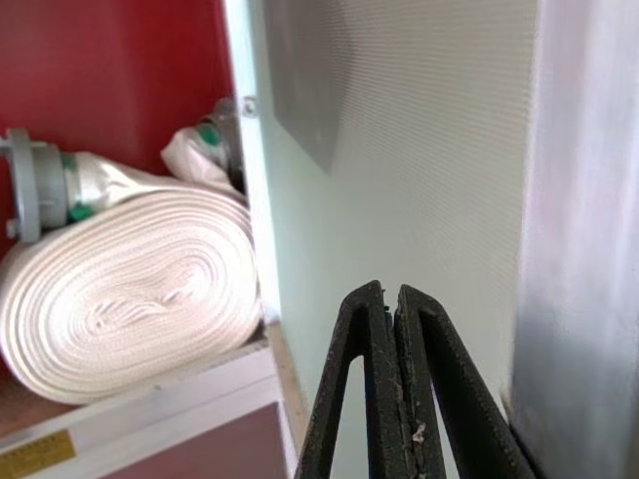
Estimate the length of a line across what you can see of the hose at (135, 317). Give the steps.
Physical size ≈ 17.7 cm
Edge pixels: (97, 214), (157, 373)
Size in pixels = √((157 − 97)² + (373 − 214)²) = 170 px
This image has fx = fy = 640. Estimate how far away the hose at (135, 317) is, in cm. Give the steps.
Distance from the camera = focal length × physical size ÷ size in pixels = 640 × 17.7 ÷ 170 = 66.6 cm
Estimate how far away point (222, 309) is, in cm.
71.3
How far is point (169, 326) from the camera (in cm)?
68.5
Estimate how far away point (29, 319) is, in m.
0.60
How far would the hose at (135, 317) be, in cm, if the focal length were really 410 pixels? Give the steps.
Distance from the camera = focal length × physical size ÷ size in pixels = 410 × 17.7 ÷ 170 = 42.7 cm
